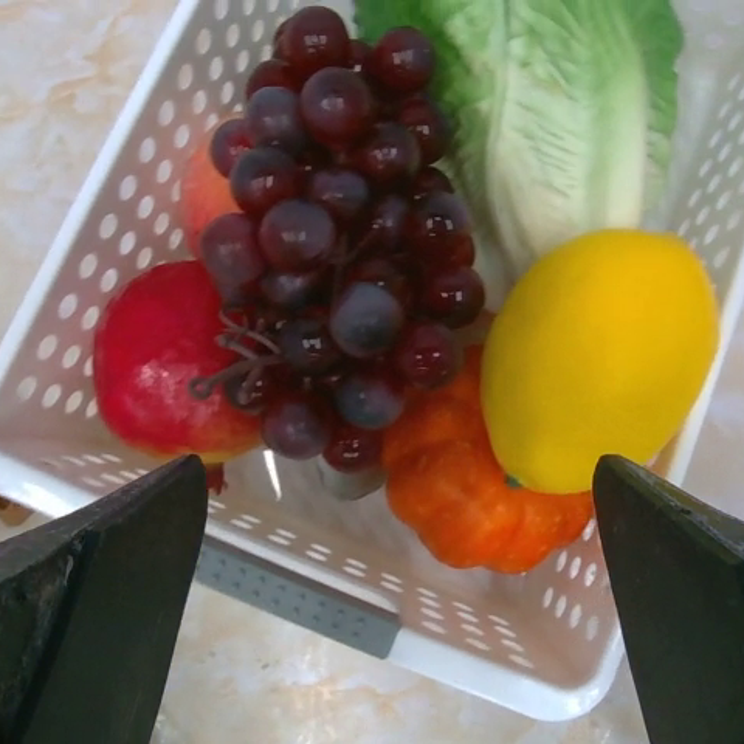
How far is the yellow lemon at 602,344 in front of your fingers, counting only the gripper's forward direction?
Approx. 4.0 cm.

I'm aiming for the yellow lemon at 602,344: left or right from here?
Right.

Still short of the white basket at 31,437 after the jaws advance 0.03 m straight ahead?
Yes.

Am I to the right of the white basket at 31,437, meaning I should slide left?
Yes.

